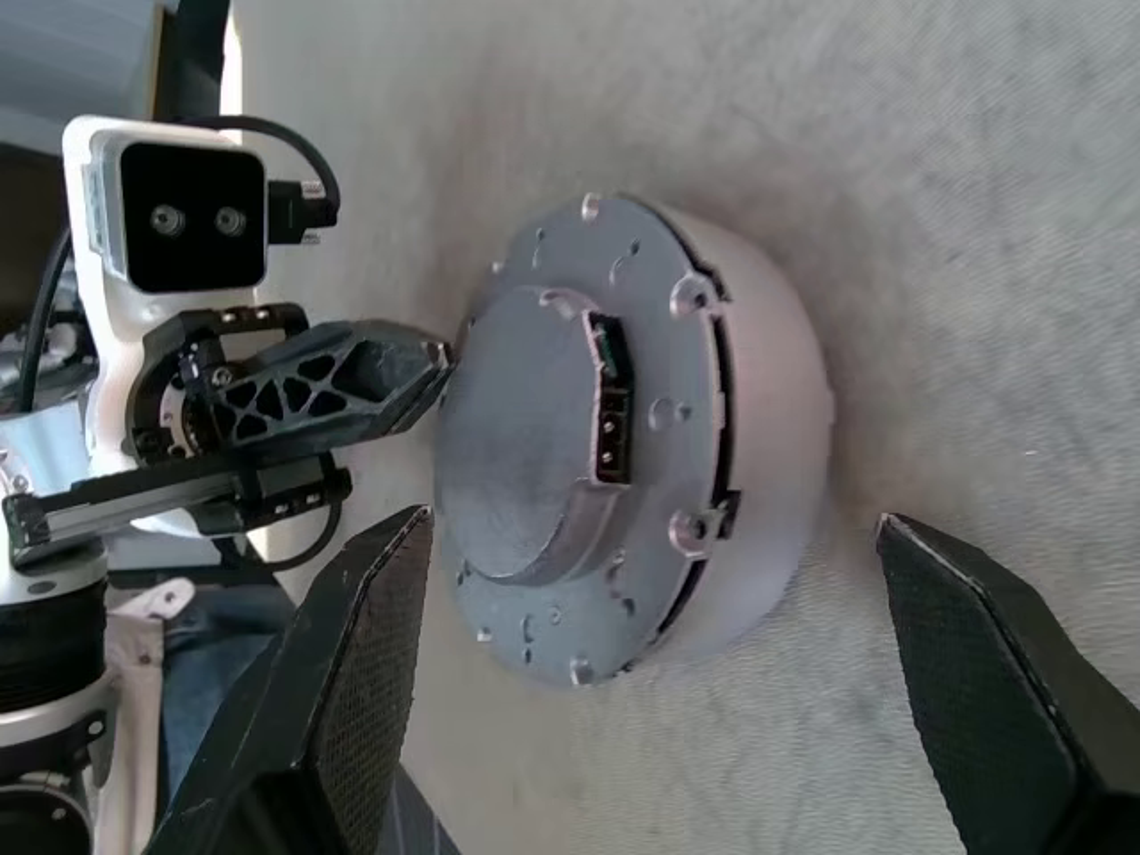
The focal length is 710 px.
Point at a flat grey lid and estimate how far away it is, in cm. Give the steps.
Position in the image: (535, 464)
Opposite edges: (574, 686), (689, 215)
Span in pixels = √((689 - 574)² + (686 - 215)²) = 485 px
Physical span ≈ 8.2 cm
Depth = focal length × physical span / span in pixels = 710 × 8.2 / 485 = 12.0 cm
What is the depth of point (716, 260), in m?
0.112
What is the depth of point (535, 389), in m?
0.127
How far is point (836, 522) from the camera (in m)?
0.117
